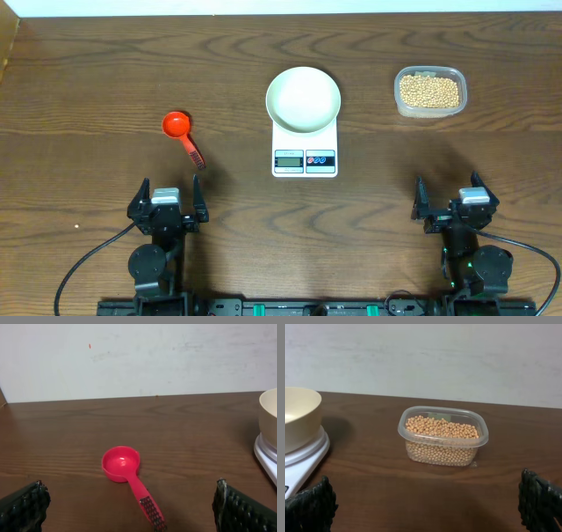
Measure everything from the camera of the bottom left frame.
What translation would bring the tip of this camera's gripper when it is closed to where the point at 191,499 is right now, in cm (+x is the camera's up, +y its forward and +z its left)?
(-7.0, 18.0, -8.1)

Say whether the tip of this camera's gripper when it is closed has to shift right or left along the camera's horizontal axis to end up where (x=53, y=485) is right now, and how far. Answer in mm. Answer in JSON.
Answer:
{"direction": "left", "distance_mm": 143}

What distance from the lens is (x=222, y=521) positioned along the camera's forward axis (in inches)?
3.72

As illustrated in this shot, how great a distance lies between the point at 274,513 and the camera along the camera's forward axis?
0.220ft

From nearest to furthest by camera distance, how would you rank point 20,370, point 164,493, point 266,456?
1. point 164,493
2. point 266,456
3. point 20,370

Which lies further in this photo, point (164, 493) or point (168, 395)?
point (168, 395)

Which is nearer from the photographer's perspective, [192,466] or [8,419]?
[192,466]

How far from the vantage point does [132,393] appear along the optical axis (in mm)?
612

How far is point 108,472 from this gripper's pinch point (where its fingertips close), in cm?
22.1

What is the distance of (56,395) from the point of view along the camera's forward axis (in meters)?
0.632

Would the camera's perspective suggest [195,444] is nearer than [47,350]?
Yes

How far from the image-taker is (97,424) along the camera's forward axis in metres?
0.483

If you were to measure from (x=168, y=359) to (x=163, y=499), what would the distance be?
41.0cm

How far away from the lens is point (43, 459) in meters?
0.378

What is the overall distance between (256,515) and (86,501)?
25.9cm

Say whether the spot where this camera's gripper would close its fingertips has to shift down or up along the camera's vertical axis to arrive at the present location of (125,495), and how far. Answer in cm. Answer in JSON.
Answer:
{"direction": "down", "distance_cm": 7.0}

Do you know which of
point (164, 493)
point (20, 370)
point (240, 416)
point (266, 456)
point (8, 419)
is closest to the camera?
point (164, 493)

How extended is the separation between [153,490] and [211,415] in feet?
0.913

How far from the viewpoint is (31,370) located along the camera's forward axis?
591 mm

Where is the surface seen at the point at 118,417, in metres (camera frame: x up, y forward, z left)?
(0.029, 0.508, 0.055)

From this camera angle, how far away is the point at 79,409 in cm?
56.7

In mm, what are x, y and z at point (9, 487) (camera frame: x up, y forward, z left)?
(-105, 317, 226)

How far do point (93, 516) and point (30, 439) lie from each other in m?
0.288

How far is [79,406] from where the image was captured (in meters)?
0.588

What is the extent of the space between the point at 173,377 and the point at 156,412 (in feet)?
0.460

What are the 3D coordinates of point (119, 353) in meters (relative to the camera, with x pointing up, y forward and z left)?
(0.217, 0.547, 0.056)

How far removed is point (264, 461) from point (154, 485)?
0.180 m
